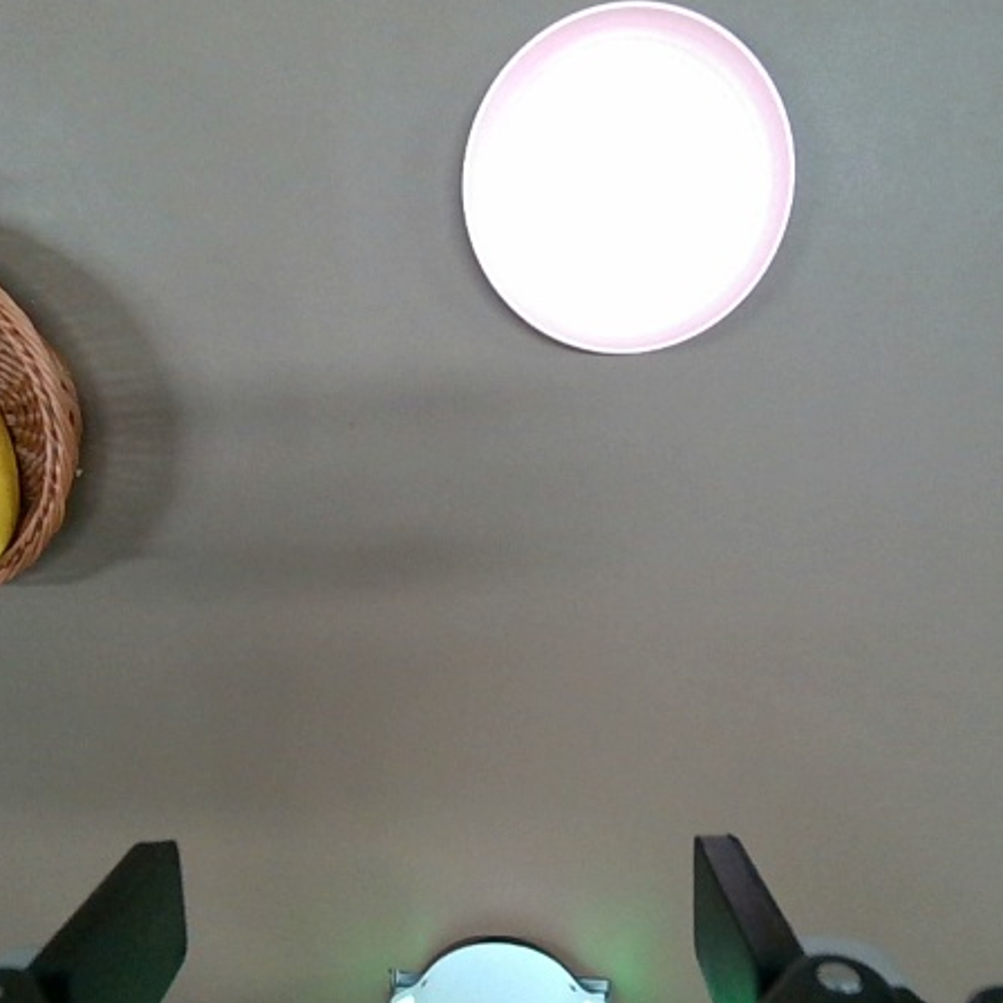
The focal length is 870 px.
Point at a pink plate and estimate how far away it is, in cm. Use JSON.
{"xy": [627, 184], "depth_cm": 52.8}
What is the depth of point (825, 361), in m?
0.561
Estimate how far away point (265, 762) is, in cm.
68.2
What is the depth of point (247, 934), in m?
0.738
